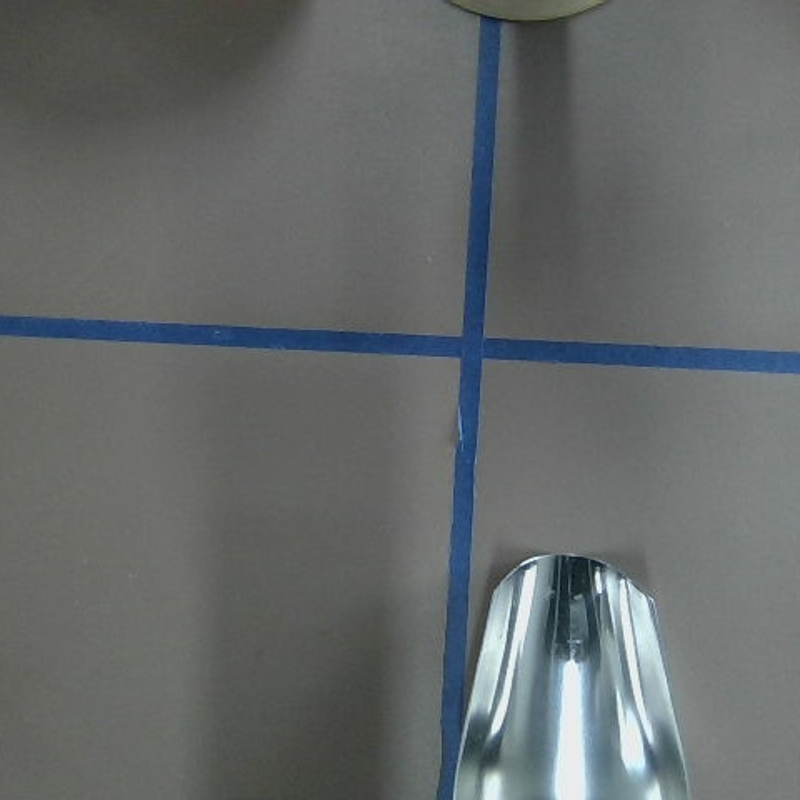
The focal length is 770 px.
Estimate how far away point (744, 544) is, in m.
0.359
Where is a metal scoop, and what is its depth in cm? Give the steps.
Location: (572, 720)
Endpoints: (475, 677), (665, 677)
Apparent size = 665 - 475 = 190 px
True size ≈ 8.4 cm
Distance from the camera = focal length × true size / apparent size = 770 × 8.4 / 190 = 34.0 cm
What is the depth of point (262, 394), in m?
0.374
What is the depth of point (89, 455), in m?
0.378
